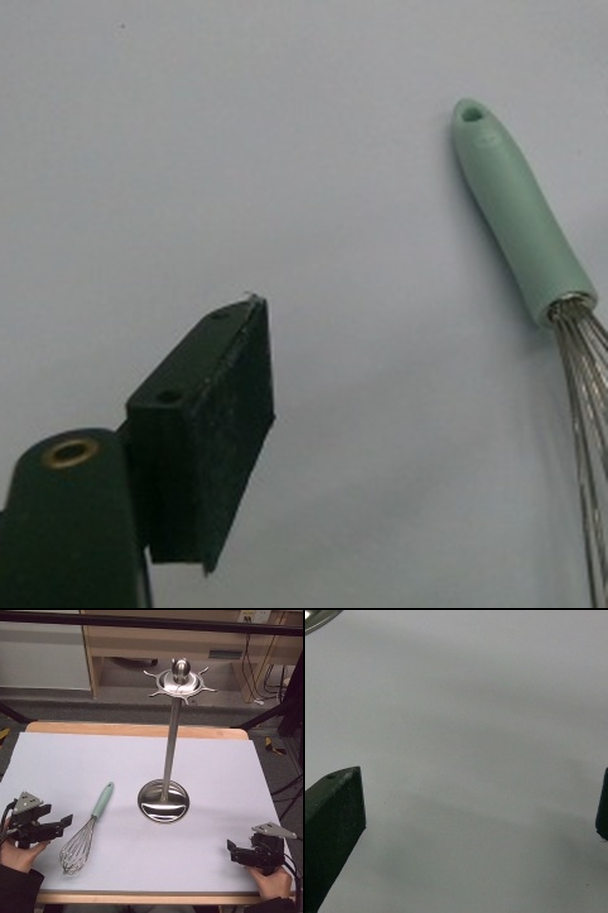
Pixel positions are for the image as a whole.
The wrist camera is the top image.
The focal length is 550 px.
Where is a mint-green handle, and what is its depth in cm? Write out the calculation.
Pixel: (517, 216)
Opposite edges: (486, 224), (543, 194)
Size in pixels = sqrt((543 - 486)^2 + (224 - 194)^2) = 64 px
True size ≈ 2.4 cm
Depth = focal length * true size / size in pixels = 550 * 2.4 / 64 = 20.6 cm
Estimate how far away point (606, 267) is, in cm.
22.3
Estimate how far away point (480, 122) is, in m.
0.236
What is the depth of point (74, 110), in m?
0.243
